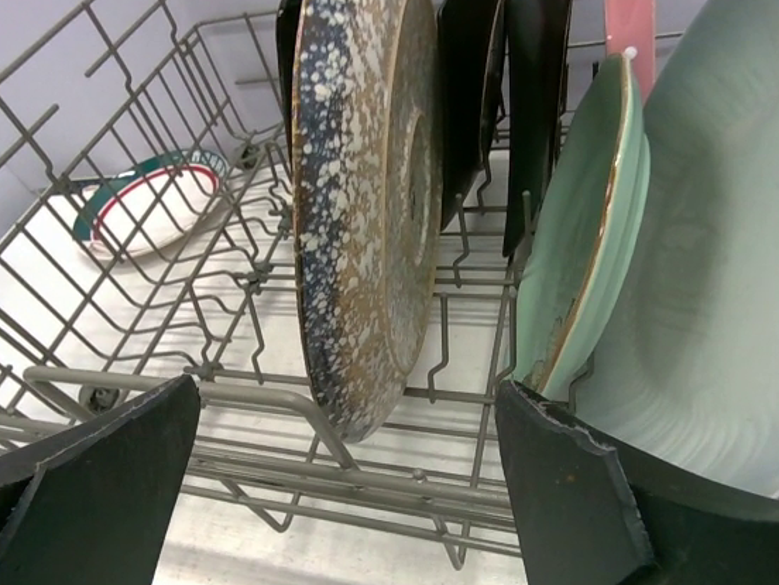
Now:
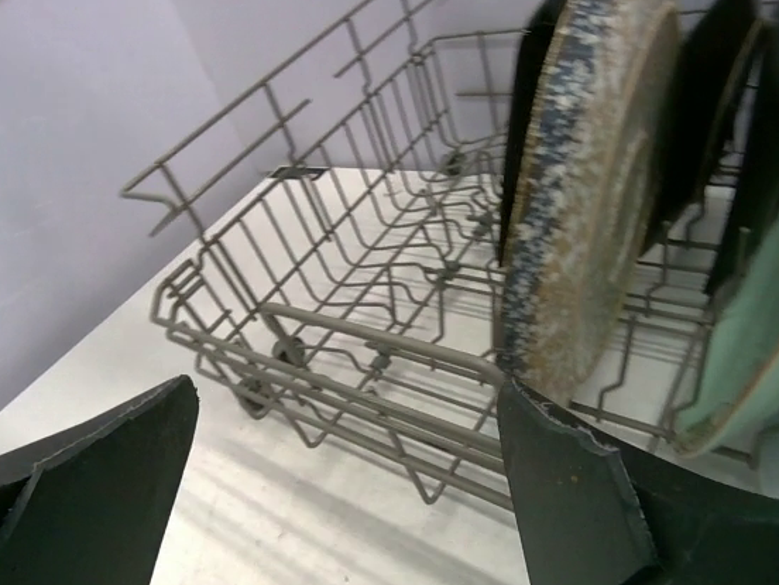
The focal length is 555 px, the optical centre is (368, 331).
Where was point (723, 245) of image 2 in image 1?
[510, 206]
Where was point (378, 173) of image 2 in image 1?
[165, 177]
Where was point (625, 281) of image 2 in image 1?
[432, 257]
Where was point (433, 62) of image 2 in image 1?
[203, 50]
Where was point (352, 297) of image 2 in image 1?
[160, 319]
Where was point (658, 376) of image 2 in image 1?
[479, 342]
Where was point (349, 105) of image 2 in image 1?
[112, 106]
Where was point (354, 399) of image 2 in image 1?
hidden
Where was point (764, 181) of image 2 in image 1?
[533, 145]
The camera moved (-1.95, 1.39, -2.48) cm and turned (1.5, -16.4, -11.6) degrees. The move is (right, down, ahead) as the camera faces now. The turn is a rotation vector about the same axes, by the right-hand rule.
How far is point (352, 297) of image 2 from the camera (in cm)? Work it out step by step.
In image 1: (160, 319)
Lens distortion: small
Without the rotation = (160, 319) rotated by (-1.5, 16.4, 11.6) degrees = (332, 310)
Parallax in x = 332 - 352 = -20 px
Pixels from centre = 332 - 368 = -36 px
Depth = (focal length * move right - pixels from centre * move ahead) / parallax = (555 * (-1.95) - (-36) * (-2.48)) / (-20) = (-1082.25 - 89.28) / (-20) = -1171.53 / (-20) = 58.6 cm
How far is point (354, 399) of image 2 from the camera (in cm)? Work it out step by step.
In image 1: hidden, so can't triangulate
Depth ≈ 28.7 cm
